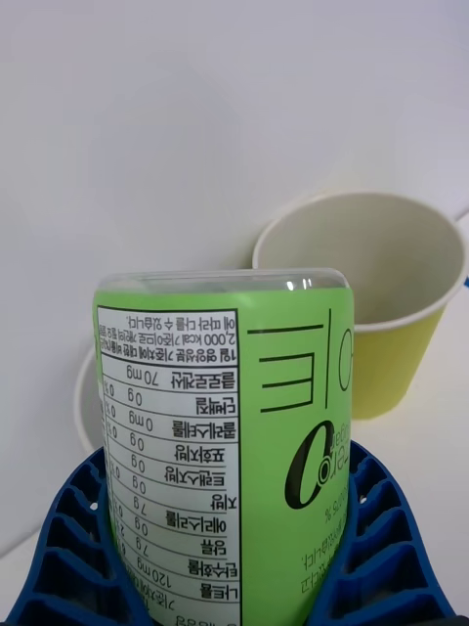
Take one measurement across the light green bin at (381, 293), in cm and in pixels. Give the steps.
Actual size ≈ 20.4 cm
Opposite edges: (321, 197), (424, 351)
Size in the image = √((424 − 321)² + (351 − 197)²) = 185 px
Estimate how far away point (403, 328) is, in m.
0.333
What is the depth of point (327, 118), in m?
0.411
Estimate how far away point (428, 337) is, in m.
0.371
